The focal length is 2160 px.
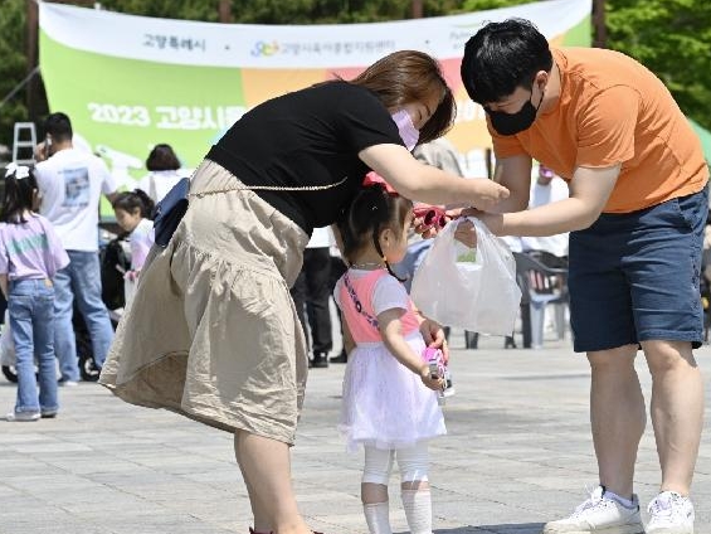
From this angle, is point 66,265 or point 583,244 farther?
point 66,265

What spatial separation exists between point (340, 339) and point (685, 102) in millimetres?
36221

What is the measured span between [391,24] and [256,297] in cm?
2488

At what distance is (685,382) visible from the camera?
20.5 feet

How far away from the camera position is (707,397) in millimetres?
12336

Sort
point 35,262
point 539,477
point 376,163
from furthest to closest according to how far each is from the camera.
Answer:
point 35,262 → point 539,477 → point 376,163

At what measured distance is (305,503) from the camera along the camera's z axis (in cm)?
748

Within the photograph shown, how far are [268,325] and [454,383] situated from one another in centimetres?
826

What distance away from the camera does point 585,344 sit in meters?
6.41

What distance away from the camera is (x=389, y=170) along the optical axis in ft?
18.7

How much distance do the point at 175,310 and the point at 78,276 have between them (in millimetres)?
8577

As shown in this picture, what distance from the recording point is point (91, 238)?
1427 centimetres

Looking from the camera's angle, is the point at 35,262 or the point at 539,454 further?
the point at 35,262

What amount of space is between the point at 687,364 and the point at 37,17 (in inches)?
919

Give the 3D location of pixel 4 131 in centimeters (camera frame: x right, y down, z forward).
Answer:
(-798, -308, 4936)

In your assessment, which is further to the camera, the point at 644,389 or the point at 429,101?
the point at 644,389

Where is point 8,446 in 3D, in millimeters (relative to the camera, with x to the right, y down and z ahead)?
(-1644, 849, 10303)

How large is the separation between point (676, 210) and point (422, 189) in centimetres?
95

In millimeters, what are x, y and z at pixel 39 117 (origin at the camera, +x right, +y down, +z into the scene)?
(-5278, -2494, 36261)

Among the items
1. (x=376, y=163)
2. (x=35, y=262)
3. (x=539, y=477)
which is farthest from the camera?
(x=35, y=262)

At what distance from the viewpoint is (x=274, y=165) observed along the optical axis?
5855 mm

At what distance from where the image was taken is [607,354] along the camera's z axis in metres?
6.41

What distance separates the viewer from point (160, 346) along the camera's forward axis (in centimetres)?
602
